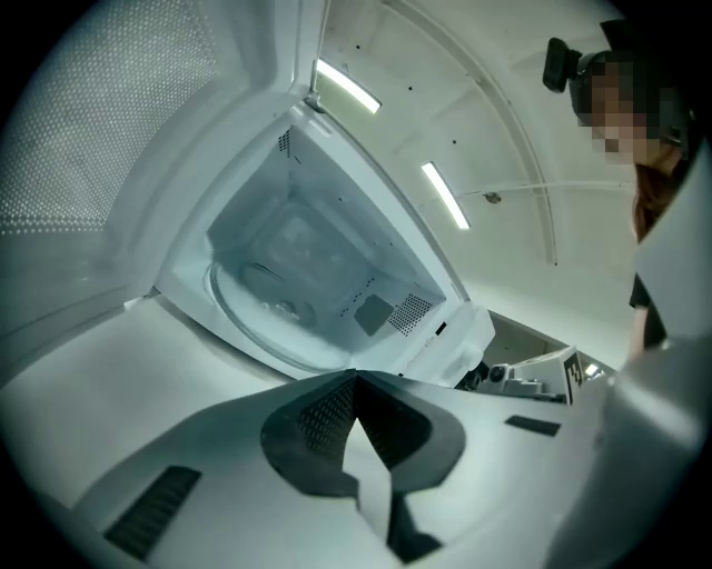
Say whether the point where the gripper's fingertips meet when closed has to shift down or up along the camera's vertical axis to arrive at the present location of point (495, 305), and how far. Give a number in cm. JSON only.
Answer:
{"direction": "down", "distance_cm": 29.2}

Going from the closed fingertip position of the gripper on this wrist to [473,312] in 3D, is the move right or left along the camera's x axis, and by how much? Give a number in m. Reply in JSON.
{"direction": "right", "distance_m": 0.166}

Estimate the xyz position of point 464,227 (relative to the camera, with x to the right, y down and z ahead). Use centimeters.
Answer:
(188.7, -104.9, 261.2)

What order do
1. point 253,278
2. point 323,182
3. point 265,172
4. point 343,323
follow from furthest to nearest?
point 343,323
point 253,278
point 323,182
point 265,172

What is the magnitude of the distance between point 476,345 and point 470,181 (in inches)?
122.18

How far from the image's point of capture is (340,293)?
0.44 metres

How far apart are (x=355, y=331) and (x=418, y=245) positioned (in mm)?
224

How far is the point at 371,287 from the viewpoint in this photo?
1.310 feet

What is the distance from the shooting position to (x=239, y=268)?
0.839 feet

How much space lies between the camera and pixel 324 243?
1.304 feet

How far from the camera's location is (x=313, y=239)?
38.7 centimetres

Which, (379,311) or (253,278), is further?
(379,311)

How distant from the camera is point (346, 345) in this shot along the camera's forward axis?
32.5 centimetres

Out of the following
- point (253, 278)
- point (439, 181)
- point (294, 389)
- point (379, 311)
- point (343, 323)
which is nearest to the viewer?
point (294, 389)

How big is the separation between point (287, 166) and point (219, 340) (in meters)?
0.24

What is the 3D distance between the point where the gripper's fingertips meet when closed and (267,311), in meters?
0.17

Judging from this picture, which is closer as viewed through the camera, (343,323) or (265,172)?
(265,172)

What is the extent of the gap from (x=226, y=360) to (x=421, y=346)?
9.70 inches

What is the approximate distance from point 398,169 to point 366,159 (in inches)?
142.33

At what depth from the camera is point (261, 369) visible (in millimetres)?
171

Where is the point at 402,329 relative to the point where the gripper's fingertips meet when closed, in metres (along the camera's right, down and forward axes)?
(0.061, 0.016, 0.145)

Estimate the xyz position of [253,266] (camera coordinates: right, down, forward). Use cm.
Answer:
(-22.2, -4.2, 31.9)

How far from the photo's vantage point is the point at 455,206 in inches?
94.75

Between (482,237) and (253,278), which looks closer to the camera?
(253,278)

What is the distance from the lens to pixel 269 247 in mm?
361

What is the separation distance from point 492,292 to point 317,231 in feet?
10.86

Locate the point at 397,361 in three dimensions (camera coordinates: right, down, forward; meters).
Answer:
(0.057, 0.111, 0.229)
